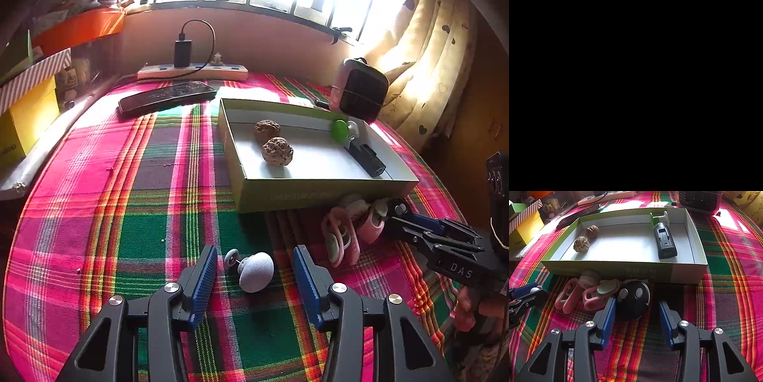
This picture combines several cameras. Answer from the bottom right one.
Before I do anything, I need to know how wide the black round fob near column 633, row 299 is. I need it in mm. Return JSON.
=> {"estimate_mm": 31}
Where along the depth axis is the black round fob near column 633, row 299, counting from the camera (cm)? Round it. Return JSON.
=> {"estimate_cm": 10}
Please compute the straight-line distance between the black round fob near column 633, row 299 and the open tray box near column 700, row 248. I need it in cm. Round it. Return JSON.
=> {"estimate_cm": 10}
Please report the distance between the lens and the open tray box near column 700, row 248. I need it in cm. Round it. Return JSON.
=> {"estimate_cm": 12}
